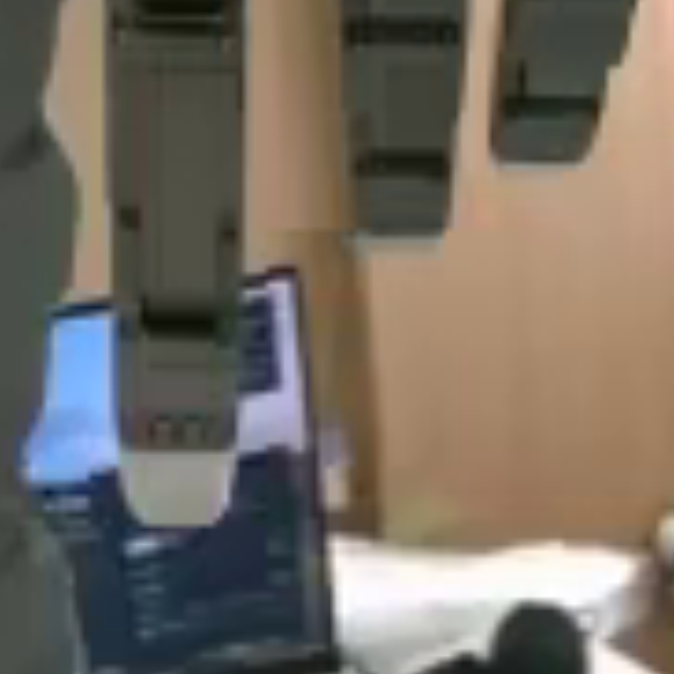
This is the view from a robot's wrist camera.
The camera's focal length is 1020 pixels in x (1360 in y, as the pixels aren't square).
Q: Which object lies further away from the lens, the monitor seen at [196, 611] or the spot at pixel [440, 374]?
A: spot at pixel [440, 374]
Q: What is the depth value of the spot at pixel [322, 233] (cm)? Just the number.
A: 281.1
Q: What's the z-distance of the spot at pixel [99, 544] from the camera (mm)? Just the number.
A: 1028
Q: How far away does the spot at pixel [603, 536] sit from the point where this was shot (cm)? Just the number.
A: 273.8
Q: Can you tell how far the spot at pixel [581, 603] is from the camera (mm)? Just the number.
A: 1145
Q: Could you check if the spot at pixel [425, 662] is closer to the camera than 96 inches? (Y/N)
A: Y.
